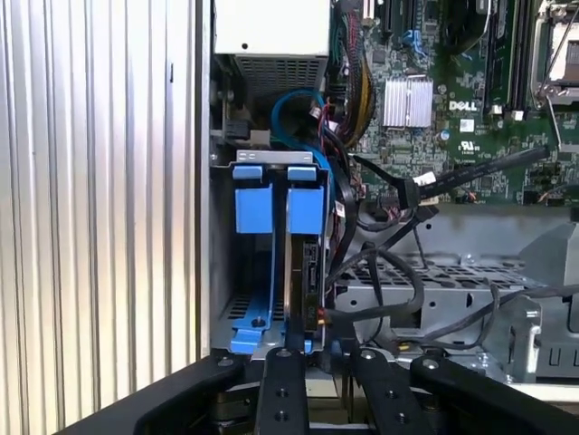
Input: How far does the camera sit from the point at <510, 130>? I need it in cm. A rough figure will do.
Output: The point at <510, 130> sits 34cm from the camera.
Input: I want to know how far the point at <375, 178> is from the camera. I need it in cm. A rough figure will do.
Output: Seen from the camera, the point at <375, 178> lies at a depth of 34cm.
Input: If you stretched a string from the point at <175, 121> straight to the point at <434, 193>, how long would it be? I need it in cm. A rough figure will do.
Output: The distance from the point at <175, 121> to the point at <434, 193> is 27cm.
Input: How far from the camera would you say the point at <174, 96> is? I need it in cm. A rough figure will do.
Output: The camera depth at the point at <174, 96> is 35cm.
Input: Does the point at <557, 87> lie farther from the camera than the point at <434, 193>? Yes or no?
Output: Yes.
Input: the depth at the point at <175, 121>? I need it in cm. A rough figure will do.
Output: The point at <175, 121> has a depth from the camera of 36cm.
